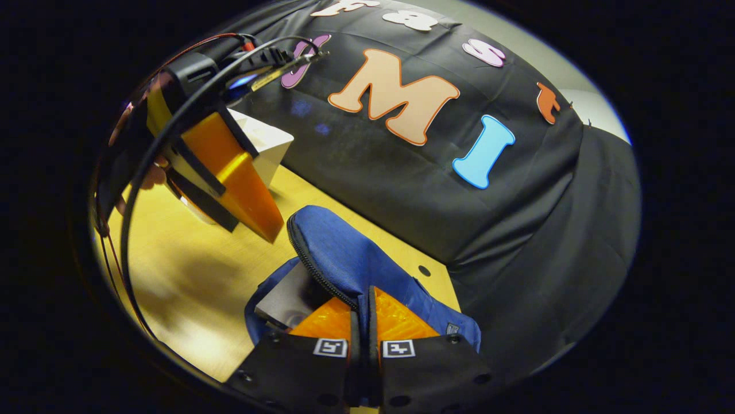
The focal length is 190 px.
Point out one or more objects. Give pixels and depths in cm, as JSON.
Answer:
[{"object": "bookshelf", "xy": [267, 141], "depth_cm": 34.6}, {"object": "schoolbag", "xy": [339, 247], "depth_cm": 14.1}]

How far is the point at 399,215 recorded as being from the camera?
2.079ft

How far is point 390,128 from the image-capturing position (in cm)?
52.7

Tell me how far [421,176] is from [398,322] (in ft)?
1.81

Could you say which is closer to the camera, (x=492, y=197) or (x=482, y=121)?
(x=482, y=121)

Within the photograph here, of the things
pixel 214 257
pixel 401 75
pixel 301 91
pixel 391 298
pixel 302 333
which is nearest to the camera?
pixel 302 333

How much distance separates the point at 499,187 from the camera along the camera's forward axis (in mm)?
537

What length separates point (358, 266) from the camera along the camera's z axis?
141mm

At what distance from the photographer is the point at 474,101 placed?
440 mm

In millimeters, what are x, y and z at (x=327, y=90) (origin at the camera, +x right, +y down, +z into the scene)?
(-139, -482, 502)

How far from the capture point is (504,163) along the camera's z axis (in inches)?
19.88

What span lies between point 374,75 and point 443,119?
0.28m

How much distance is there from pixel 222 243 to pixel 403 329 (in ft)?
0.98

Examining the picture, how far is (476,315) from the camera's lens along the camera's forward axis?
574mm

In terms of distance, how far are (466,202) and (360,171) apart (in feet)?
1.28

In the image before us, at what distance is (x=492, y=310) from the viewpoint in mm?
525

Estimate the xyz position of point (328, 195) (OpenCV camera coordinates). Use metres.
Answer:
(-0.139, -0.069, 0.653)

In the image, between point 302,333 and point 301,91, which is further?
point 301,91
